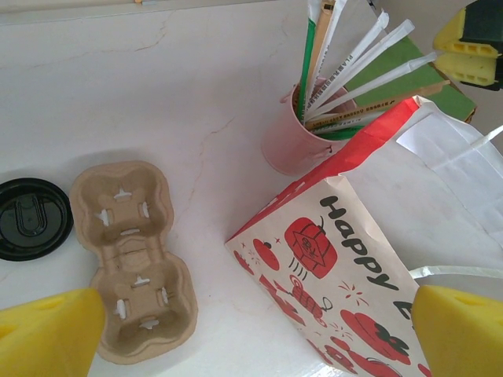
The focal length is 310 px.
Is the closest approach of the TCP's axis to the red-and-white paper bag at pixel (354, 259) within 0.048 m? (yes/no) no
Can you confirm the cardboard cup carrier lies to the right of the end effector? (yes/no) no
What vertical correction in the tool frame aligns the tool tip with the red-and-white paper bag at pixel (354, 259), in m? down: 0.053 m
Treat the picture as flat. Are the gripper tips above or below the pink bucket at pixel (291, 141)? below
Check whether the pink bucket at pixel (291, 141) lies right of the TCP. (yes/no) yes
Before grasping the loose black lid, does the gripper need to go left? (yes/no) yes
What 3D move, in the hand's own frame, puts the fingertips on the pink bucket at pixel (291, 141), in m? right: 0.046 m, then down: 0.046 m, then forward: 0.312 m
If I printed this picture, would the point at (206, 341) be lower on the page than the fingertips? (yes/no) yes
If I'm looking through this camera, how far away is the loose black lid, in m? 0.344 m
